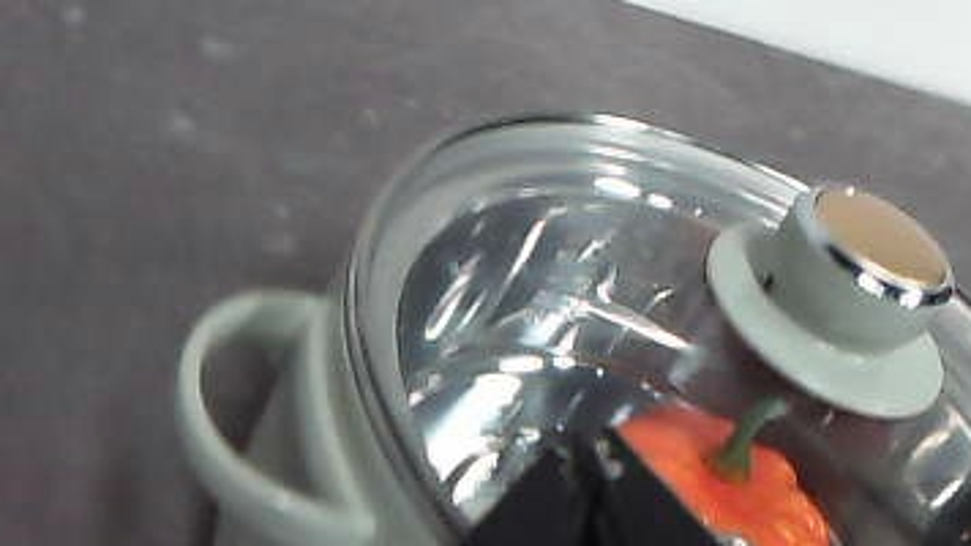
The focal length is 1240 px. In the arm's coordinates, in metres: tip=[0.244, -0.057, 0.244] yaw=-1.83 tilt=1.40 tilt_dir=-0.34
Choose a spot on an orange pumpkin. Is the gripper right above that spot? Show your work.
Orange pumpkin: pixel (745, 500)
Spot straight below the gripper: below the picture
Error right in the picture: about 0.109 m
Error up in the picture: about 0.160 m
Picture right, in the arm's axes = (cos(yaw), sin(yaw)) = (cos(-1.83), sin(-1.83)) = (-0.256, -0.967)
Picture up, in the arm's axes = (-sin(yaw), cos(yaw)) = (0.967, -0.256)
Move = error right * picture right + error up * picture up = 0.109 * (-0.256, -0.967) + 0.160 * (0.967, -0.256) = (0.127, -0.146) m
New position = tip + move = (0.244, -0.057) + (0.127, -0.146) = (0.371, -0.203) m
Length of the move = sqrt(0.127^2 + (-0.146)^2) = 0.194 m
Lined up (within 0.02 m)? 0.194 >= 0.02, so no
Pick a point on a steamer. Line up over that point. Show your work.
Steamer: pixel (285, 476)
Spot straight below the gripper: below the picture
Error right in the picture: about -0.018 m
Error up in the picture: about 0.116 m
Picture right, in the arm's axes = (cos(yaw), sin(yaw)) = (cos(-1.83), sin(-1.83)) = (-0.256, -0.967)
Picture up, in the arm's axes = (-sin(yaw), cos(yaw)) = (0.967, -0.256)
Move = error right * picture right + error up * picture up = -0.018 * (-0.256, -0.967) + 0.116 * (0.967, -0.256) = (0.117, -0.012) m
New position = tip + move = (0.244, -0.057) + (0.117, -0.012) = (0.361, -0.069) m
Length of the move = sqrt(0.117^2 + (-0.012)^2) = 0.118 m
Lined up to begin with (within 0.02 m)? 0.118 >= 0.02, so no
